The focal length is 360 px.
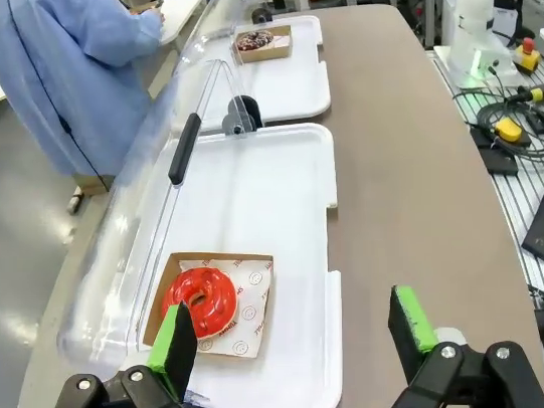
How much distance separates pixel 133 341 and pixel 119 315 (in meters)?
0.025

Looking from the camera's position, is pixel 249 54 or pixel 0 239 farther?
pixel 0 239

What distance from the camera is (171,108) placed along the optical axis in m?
0.415

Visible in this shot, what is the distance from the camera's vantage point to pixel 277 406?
341 millimetres

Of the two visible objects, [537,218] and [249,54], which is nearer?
[537,218]

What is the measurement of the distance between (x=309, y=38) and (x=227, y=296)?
0.691m

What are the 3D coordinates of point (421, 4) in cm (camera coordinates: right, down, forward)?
(111.3, -144.9, 223.9)

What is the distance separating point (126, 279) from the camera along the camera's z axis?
291 millimetres

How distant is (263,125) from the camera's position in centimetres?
64.4

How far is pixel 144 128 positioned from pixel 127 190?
10.1cm

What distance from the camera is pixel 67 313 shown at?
11.47 inches

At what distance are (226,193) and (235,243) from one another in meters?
0.095

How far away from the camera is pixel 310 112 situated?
0.621 meters

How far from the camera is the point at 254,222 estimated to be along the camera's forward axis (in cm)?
51.5

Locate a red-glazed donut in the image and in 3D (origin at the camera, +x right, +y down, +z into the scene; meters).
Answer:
[202, 299], at (-0.083, 0.115, 0.422)

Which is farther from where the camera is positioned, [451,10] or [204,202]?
[451,10]

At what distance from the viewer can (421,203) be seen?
0.490 m

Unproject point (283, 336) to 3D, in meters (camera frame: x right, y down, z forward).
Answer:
(0.013, 0.152, 0.400)
